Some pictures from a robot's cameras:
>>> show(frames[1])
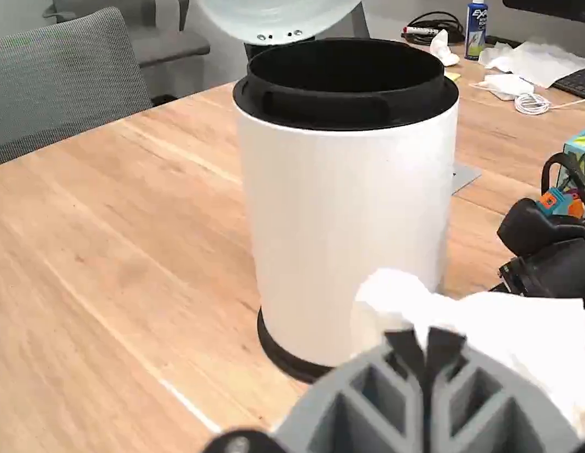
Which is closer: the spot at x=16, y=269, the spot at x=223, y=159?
spot at x=16, y=269
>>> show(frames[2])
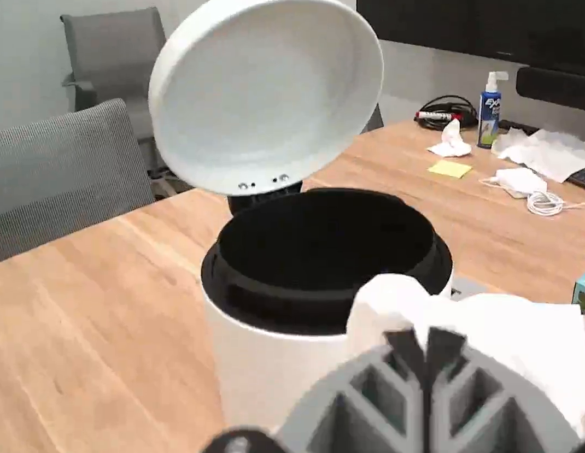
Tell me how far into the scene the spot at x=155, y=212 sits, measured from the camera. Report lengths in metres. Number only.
0.998
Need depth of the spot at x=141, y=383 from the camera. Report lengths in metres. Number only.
0.615
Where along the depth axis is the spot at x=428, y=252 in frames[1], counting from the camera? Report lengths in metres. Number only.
0.413
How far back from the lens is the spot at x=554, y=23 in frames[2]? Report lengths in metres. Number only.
1.082
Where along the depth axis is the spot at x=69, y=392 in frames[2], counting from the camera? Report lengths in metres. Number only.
0.609
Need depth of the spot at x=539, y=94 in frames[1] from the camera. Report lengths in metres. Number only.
1.029
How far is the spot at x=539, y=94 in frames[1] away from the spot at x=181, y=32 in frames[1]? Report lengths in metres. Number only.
1.901
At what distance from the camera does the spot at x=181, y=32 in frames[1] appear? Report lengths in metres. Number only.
2.503
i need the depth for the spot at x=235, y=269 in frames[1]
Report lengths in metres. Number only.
0.609
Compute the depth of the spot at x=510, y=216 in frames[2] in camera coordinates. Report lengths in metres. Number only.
0.913
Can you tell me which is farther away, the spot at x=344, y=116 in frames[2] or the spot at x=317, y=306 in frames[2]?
spot at x=344, y=116 in frames[2]
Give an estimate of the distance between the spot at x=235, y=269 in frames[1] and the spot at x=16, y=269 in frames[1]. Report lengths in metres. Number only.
0.254
